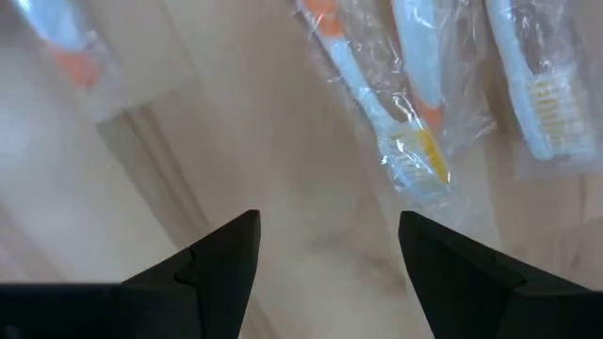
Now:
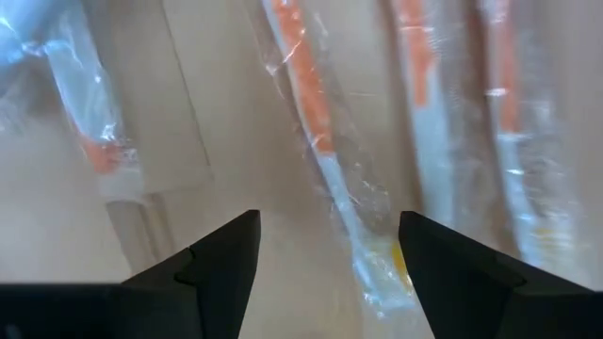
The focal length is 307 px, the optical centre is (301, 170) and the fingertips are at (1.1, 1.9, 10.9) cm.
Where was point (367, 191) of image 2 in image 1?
[386, 75]
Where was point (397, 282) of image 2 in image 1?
[431, 172]
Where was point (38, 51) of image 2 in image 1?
out of view
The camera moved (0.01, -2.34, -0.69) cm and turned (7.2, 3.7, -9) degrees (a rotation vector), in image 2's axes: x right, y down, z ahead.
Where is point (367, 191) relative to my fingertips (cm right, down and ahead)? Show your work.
Match in image 1: (386, 75)
Lens distortion: small
Corrected for the turn = (386, 75) rotated by (-7.2, -3.7, 9) degrees = (373, 129)
Disparity in y = 129 − 191 = -62 px
Pixels from centre = 129 − 170 = -41 px
Depth = (focal length × move down − pixels from centre × move ahead) / disparity = (307 × (-2.34) − (-41) × (-0.69)) / (-62) = (-718.38 − 28.29) / (-62) = -746.67 / (-62) = 12.0 cm
Right of the camera = (x − centre x) × depth / focal length = (367 − 301) × 12.0 / 307 = 2.6 cm
Down from the camera = (y − centre y) × depth / focal length = (191 − 170) × 12.0 / 307 = 0.8 cm
From the fingertips = (right, down, depth) − fingertips = (2.6, 0.8, 12.0) − (1.1, 1.9, 10.9) = (1.5, -1.1, 1.1) cm
Between the fingers? maybe
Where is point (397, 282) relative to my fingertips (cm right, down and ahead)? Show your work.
Match in image 1: (431, 172)
Lens distortion: small
Corrected for the turn = (431, 172) rotated by (-7.2, -3.7, 9) degrees = (405, 229)
Disparity in y = 229 − 282 = -53 px
Pixels from centre = 229 − 170 = 59 px
Depth = (focal length × move down − pixels from centre × move ahead) / disparity = (307 × (-2.34) − 59 × (-0.69)) / (-53) = (-718.38 − (-40.71)) / (-53) = -677.67 / (-53) = 12.8 cm
Right of the camera = (x − centre x) × depth / focal length = (397 − 301) × 12.8 / 307 = 4.0 cm
Down from the camera = (y − centre y) × depth / focal length = (282 − 170) × 12.8 / 307 = 4.7 cm
From the fingertips = (right, down, depth) − fingertips = (4.0, 4.7, 12.8) − (1.1, 1.9, 10.9) = (2.9, 2.8, 1.9) cm
Between the fingers? no
